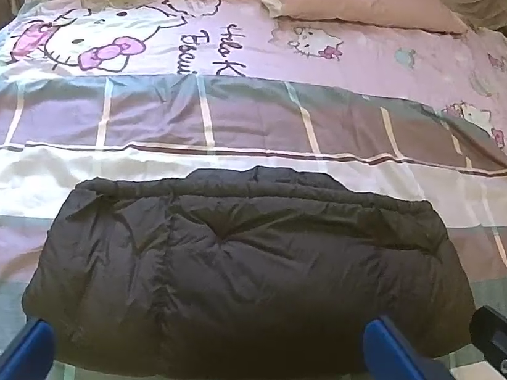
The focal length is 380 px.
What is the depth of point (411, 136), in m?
0.76
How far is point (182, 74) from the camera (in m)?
0.81
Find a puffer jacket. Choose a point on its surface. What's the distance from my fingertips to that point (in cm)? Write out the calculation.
Where the fingertips would meet: at (204, 316), depth ~ 13.1 cm
Puffer jacket: at (260, 272), depth ~ 45.8 cm
Forward = object depth - fingertip depth = 45.8 - 13.1 = 32.7 cm
Right of the fingertips ~ 6.8 cm
Down from the fingertips ~ 3.2 cm
Straight-line distance = sqrt(forward**2 + right**2 + down**2) = sqrt(32.7**2 + 6.8**2 + 3.2**2) = 33.6 cm
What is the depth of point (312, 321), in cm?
44.0
